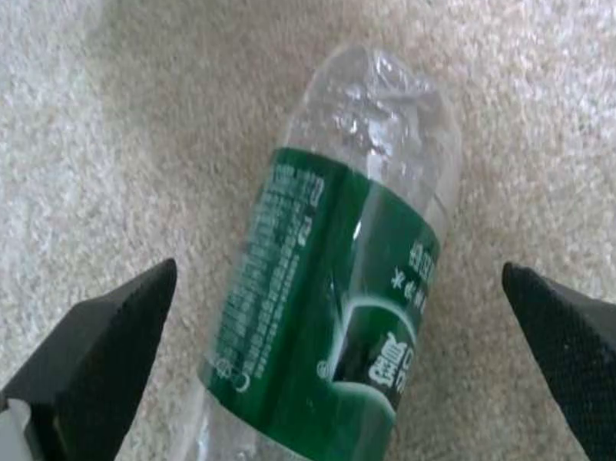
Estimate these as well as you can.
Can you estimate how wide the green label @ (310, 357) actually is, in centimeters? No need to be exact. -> 5
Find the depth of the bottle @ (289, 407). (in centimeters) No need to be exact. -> 9
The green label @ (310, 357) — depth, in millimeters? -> 92
